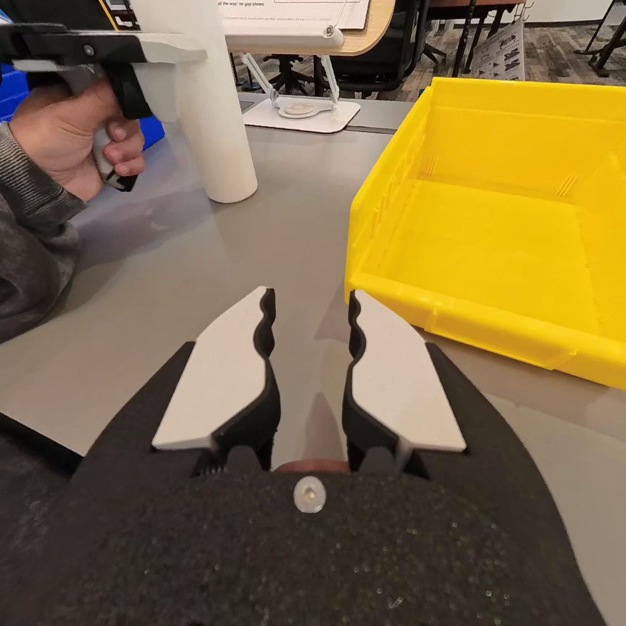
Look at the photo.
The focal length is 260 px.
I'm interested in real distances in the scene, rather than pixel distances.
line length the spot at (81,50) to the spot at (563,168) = 18.5 inches
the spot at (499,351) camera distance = 6.9 inches
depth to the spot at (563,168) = 11.9 inches
